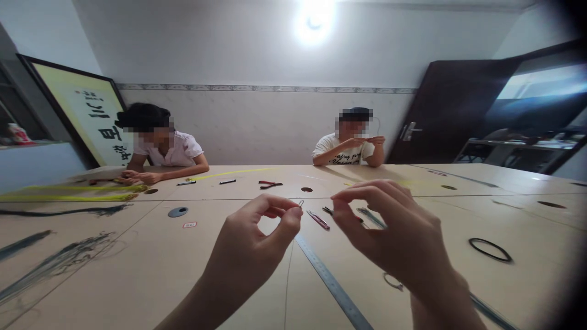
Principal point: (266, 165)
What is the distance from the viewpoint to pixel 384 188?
0.13m

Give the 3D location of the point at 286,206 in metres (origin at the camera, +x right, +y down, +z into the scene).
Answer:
(0.020, 0.054, 0.144)

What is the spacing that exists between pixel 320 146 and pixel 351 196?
110.2 cm

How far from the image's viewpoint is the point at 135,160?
942mm

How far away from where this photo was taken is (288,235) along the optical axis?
117 mm

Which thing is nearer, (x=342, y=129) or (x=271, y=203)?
(x=271, y=203)

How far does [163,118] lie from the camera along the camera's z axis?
0.79 m

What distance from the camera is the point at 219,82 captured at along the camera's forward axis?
1.64 m

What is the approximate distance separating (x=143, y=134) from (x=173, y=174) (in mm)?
323

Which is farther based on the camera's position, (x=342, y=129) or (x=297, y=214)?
(x=342, y=129)

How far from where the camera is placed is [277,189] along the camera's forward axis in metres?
0.69

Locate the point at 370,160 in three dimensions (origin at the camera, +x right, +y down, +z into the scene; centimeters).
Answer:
(73.4, -4.7, 101.9)

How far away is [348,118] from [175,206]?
122.4cm

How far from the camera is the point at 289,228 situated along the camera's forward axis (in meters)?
0.12

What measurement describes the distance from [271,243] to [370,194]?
9.8 cm

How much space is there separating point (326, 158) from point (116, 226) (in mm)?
1091

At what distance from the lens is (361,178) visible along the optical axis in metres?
0.84

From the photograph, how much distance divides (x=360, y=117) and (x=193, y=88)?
180.7 centimetres

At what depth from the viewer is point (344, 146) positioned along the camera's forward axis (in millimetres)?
860

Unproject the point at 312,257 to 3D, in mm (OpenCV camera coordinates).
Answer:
(110, 287, 343)
